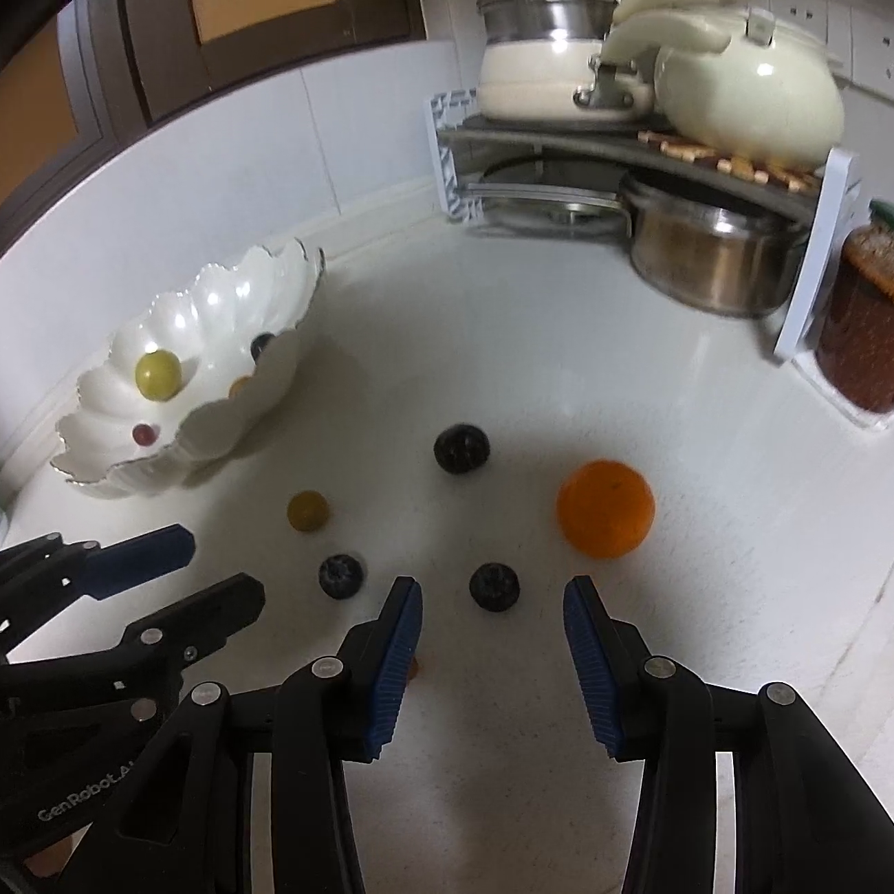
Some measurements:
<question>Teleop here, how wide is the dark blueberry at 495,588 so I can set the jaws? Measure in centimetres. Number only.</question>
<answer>2.2</answer>
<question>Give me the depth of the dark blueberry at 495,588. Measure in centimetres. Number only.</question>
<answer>17.7</answer>
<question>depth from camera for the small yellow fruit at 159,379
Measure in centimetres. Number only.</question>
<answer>27.9</answer>
